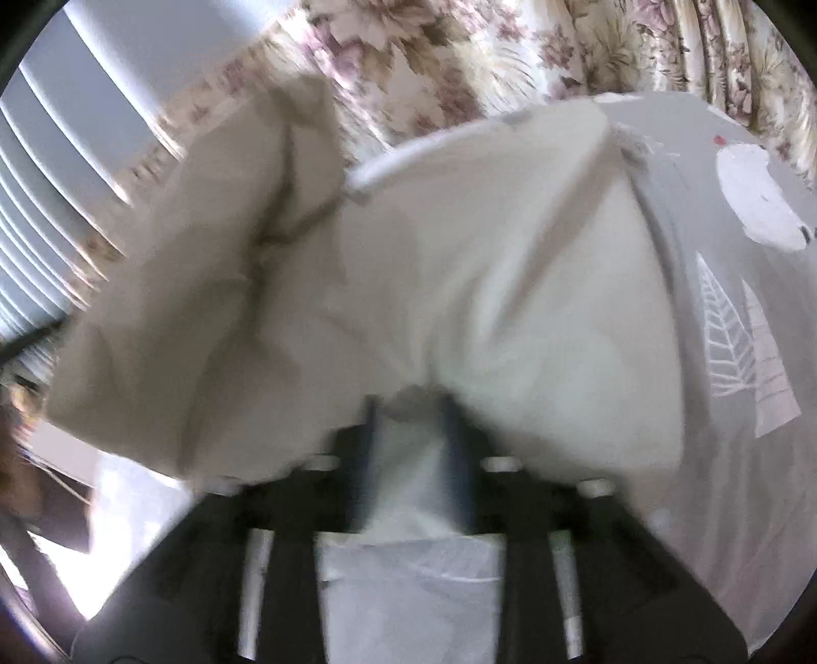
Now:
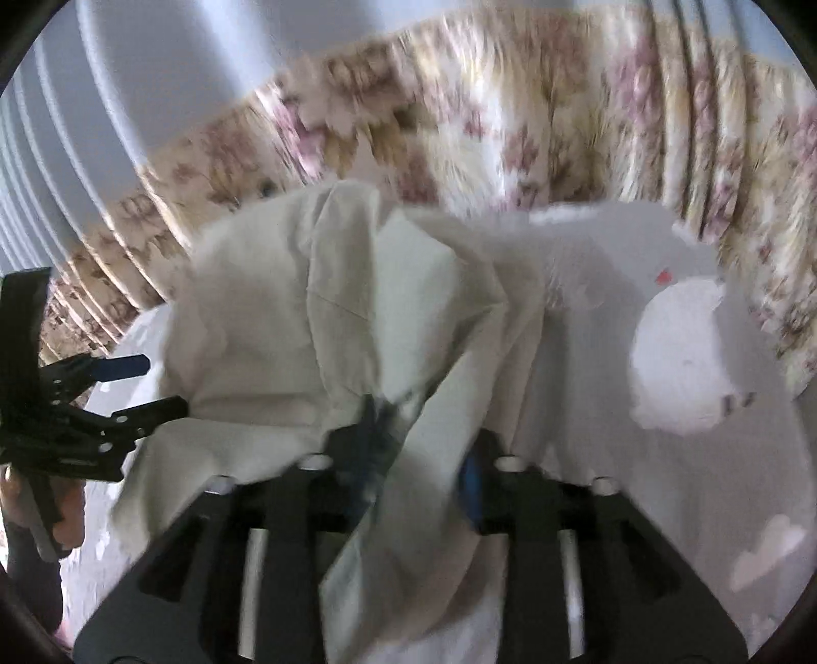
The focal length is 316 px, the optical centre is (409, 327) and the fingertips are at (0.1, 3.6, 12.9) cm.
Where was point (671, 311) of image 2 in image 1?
[734, 163]
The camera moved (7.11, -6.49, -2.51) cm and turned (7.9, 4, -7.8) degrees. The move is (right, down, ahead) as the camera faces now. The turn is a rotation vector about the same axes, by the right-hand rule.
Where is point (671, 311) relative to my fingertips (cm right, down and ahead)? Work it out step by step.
Same point in image 1: (734, 163)
Lens distortion: too large to triangulate
Estimated depth ≈ 17.2 cm
Right of the camera ≈ 19.3 cm
Down from the camera ≈ -1.2 cm
From the fingertips = (right, down, depth) - fingertips = (19.3, -1.2, 17.2) - (0.1, 3.6, 12.9) = (19.2, -4.8, 4.3) cm
If I closed now, would that point be between the fingertips? no
